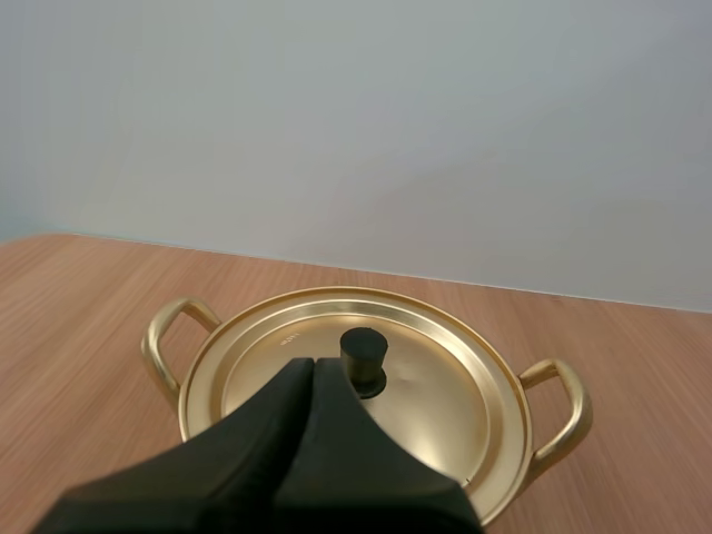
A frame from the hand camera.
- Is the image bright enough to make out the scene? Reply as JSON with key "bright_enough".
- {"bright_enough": true}
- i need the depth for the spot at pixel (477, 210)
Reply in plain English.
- From the viewpoint of this photo, the spot at pixel (477, 210) is 40.3 cm away.
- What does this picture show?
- A gold-colored pot with a lid and two side handles sits on a wooden surface, with a dark gripper in front of it.
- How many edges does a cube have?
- A cube has 12 edges.
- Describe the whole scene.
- A gold-colored, two-handled pot with a black-knobbed lid rests on a wood-grain surface. Behind it is a plain, pale wall. Dark gripper fingers reach in from the bottom of the view.
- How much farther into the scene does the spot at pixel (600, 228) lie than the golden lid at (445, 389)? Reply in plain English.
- The distance from the camera to the spot at pixel (600, 228) minus the distance to the golden lid at (445, 389) comes out to 19.4 cm.
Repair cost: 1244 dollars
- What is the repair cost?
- The repair cost is 1244 dollars.
